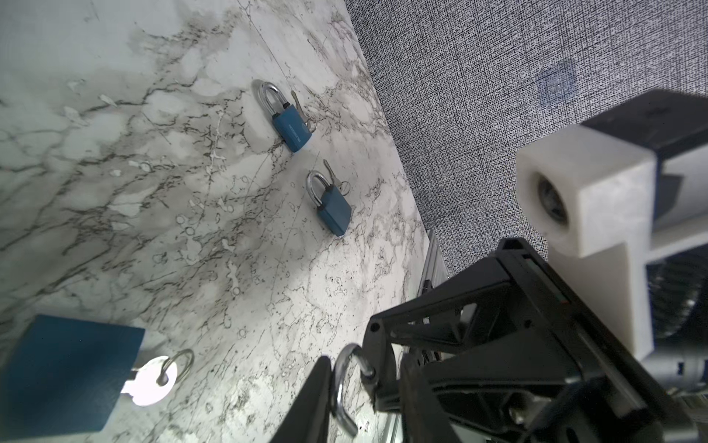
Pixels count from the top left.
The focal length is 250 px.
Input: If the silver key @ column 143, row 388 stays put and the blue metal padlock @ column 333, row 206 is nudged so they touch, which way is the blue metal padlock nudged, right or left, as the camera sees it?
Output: Left
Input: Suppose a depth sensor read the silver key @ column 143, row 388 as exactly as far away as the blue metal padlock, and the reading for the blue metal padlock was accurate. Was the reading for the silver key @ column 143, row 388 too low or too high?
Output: Too high
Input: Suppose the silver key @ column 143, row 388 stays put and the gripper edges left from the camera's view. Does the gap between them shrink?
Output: Yes
